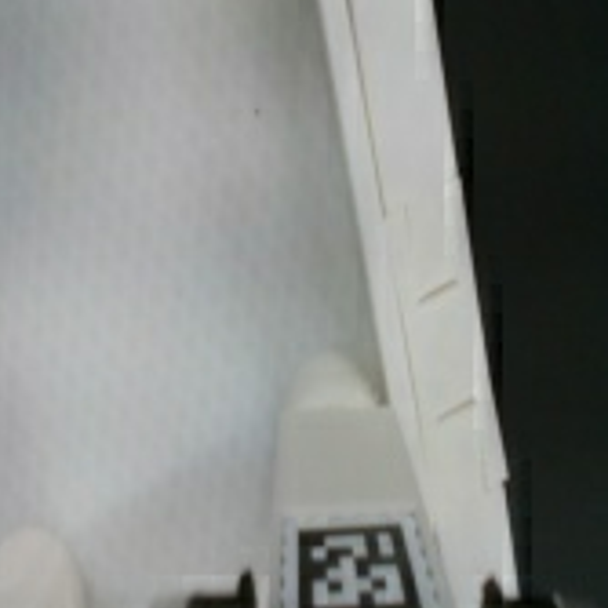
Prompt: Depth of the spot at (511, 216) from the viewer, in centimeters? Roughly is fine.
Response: 18 cm

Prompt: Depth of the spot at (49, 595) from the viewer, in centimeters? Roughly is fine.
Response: 17 cm

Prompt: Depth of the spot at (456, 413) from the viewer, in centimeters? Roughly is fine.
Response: 16 cm

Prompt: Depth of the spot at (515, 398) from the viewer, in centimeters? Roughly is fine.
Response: 19 cm

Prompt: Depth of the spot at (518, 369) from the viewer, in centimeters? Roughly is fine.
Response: 19 cm

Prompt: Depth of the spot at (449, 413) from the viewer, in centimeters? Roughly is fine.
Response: 16 cm

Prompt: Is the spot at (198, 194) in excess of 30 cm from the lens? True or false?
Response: false

